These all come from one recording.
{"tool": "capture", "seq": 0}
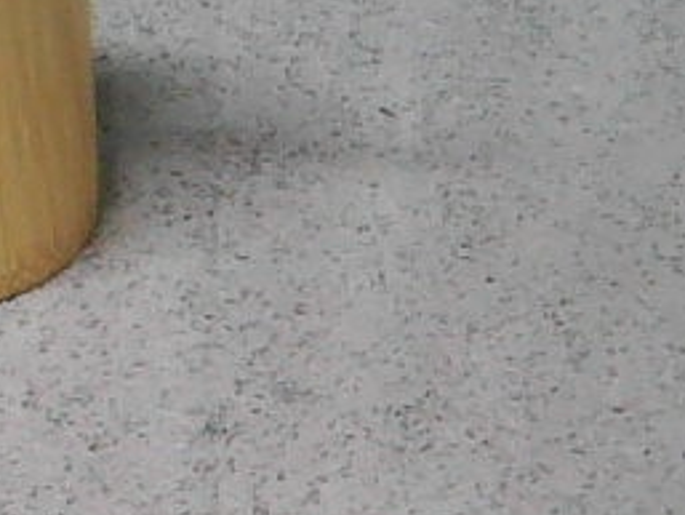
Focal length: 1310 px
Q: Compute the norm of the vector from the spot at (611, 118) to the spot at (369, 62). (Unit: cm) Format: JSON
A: {"estimate_cm": 7.9}
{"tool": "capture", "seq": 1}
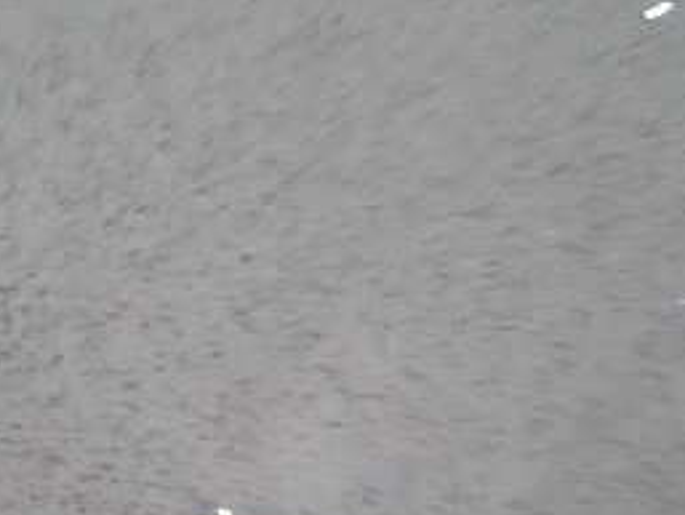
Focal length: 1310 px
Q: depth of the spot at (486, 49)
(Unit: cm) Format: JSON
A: {"estimate_cm": 51.6}
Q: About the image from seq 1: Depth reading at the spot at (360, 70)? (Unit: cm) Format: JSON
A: {"estimate_cm": 50.6}
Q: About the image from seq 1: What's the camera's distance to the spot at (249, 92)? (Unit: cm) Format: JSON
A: {"estimate_cm": 49.5}
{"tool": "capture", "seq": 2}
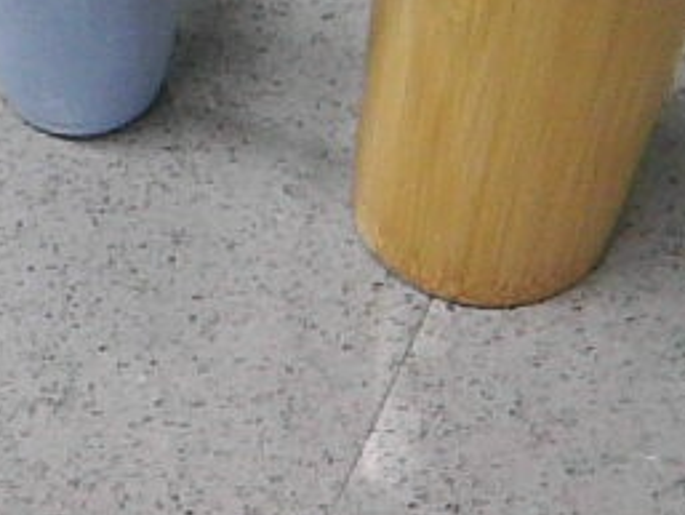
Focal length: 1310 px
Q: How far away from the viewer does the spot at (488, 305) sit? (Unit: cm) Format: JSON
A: {"estimate_cm": 39.1}
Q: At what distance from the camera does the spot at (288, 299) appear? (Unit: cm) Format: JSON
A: {"estimate_cm": 39.2}
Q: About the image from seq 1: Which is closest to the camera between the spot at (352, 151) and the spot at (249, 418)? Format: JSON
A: {"estimate": "spot at (249, 418)"}
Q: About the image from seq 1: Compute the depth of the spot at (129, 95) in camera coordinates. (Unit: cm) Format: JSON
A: {"estimate_cm": 48.9}
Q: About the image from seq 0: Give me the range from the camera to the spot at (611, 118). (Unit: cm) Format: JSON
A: {"estimate_cm": 42.8}
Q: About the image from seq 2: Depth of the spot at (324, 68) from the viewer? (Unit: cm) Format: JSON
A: {"estimate_cm": 45.3}
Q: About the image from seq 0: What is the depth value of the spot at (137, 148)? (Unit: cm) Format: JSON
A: {"estimate_cm": 40.2}
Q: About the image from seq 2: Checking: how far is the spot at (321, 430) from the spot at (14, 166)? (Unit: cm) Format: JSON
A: {"estimate_cm": 13.8}
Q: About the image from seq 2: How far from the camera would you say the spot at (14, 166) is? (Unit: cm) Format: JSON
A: {"estimate_cm": 41.9}
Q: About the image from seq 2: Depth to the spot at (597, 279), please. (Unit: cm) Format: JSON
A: {"estimate_cm": 40.2}
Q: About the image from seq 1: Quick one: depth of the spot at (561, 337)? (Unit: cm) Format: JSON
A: {"estimate_cm": 44.6}
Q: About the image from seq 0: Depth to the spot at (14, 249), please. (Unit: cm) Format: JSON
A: {"estimate_cm": 34.4}
